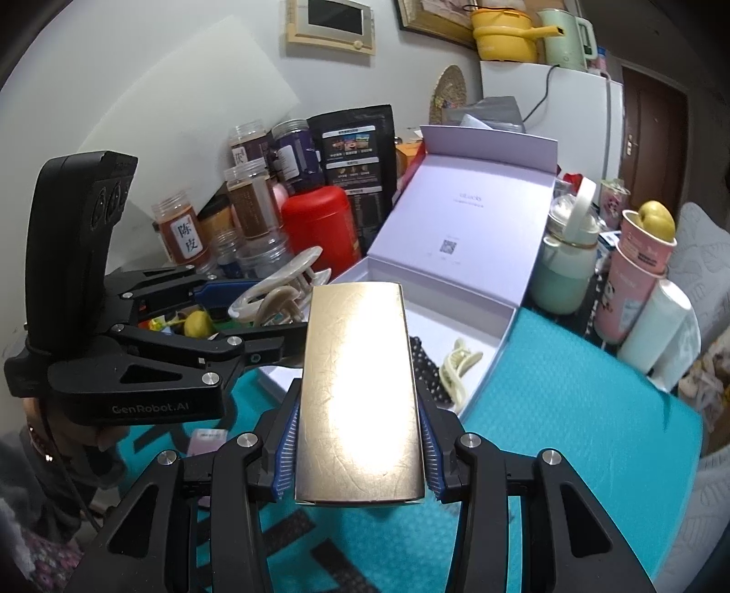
the gold rectangular case physical width: 4.3 centimeters
est. distance the gold rectangular case @ (361, 392) to the teal counter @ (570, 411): 26.7 centimeters
